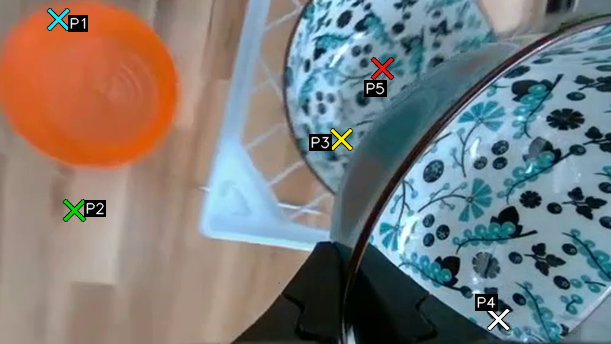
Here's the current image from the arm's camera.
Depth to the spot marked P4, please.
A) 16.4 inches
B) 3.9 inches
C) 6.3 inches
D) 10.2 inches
C
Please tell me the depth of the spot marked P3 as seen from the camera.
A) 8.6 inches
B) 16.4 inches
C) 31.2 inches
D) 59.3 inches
A
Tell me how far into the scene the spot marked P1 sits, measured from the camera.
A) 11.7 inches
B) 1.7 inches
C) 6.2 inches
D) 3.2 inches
A
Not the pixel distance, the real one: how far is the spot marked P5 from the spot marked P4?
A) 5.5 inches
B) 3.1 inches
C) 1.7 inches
A
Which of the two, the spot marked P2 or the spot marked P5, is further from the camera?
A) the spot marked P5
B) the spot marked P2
B
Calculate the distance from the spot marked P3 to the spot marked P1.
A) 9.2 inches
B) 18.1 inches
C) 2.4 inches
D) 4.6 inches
A
